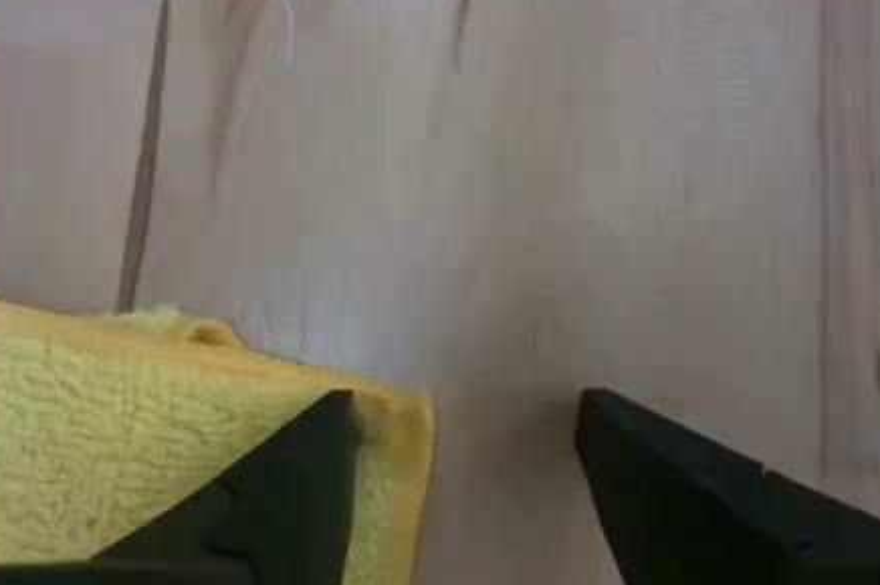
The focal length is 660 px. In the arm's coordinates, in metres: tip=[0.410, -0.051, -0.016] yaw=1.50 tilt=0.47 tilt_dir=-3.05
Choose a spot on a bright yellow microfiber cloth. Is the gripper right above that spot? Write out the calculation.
Bright yellow microfiber cloth: pixel (3, 428)
Where the gripper would land: (485, 419)
Error right in the picture ≈ -0.074 m
Error up in the picture ≈ 0.000 m
Picture right, in the arm's axes = (cos(yaw), sin(yaw)) = (cos(1.50), sin(1.50)) = (0.071, 0.997)
Picture up, in the arm's axes = (-sin(yaw), cos(yaw)) = (-0.997, 0.071)
Move = error right × picture right + error up × picture up = -0.074 × (0.071, 0.997) + 0.000 × (-0.997, 0.071) = (-0.005, -0.074) m
New position = tip + move = (0.410, -0.051) + (-0.005, -0.074) = (0.405, -0.125) m
Length of the move = √((-0.005)² + (-0.074)²) = 0.074 m
Lined up (within 0.02 m)? 0.074 ≥ 0.02, so no
